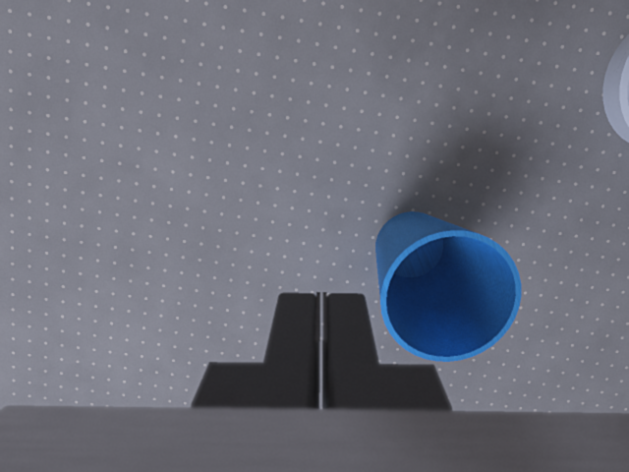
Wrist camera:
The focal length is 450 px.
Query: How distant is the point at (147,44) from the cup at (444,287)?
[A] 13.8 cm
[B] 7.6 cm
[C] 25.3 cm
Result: C
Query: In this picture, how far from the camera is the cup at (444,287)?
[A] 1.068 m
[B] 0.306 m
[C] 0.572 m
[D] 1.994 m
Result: B
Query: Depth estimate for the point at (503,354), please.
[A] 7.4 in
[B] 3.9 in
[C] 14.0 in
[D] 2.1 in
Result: C
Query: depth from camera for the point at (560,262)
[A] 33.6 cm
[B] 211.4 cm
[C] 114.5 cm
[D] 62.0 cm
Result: A
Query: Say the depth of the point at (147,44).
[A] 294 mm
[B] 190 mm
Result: A
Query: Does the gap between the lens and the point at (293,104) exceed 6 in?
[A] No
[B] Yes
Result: B
